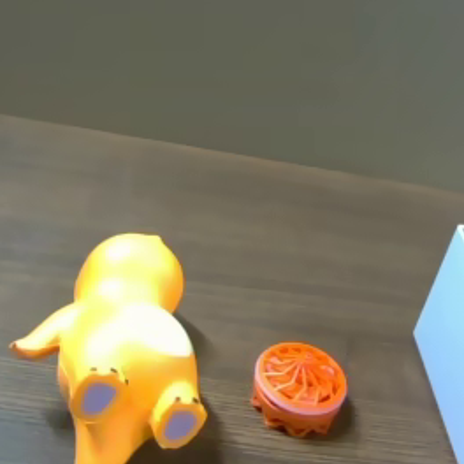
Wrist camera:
Which way does the toy travel if it's shoved inward, toward the photo's middle, left or right?
A) right
B) left
A

To centre the toy by trimming the frame, which side should I trim, left or right?
A) right
B) left
A

